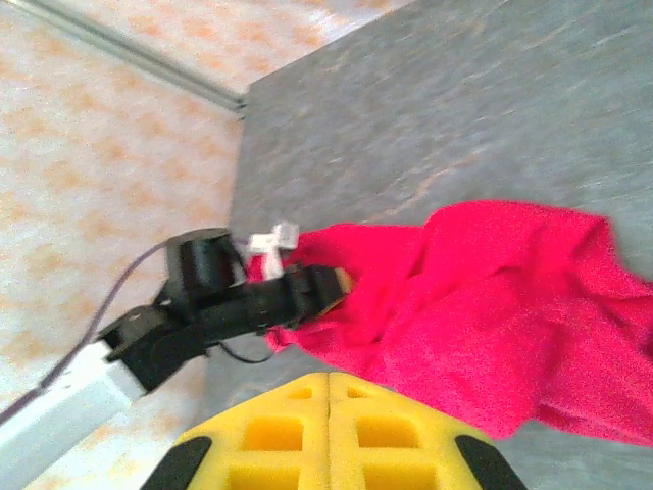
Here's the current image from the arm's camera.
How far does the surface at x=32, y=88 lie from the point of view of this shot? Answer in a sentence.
The camera is separated from the surface at x=32, y=88 by 0.637 m.
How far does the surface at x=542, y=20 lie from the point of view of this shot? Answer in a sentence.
The camera is separated from the surface at x=542, y=20 by 0.417 m.
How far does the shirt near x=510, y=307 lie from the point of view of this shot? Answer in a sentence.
The camera is separated from the shirt near x=510, y=307 by 0.338 m.
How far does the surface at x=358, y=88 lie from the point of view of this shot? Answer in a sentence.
The camera is separated from the surface at x=358, y=88 by 0.597 m.
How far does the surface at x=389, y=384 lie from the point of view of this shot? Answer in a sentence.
The camera is separated from the surface at x=389, y=384 by 0.449 m.
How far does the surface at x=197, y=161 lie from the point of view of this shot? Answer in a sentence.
The camera is separated from the surface at x=197, y=161 by 0.838 m.
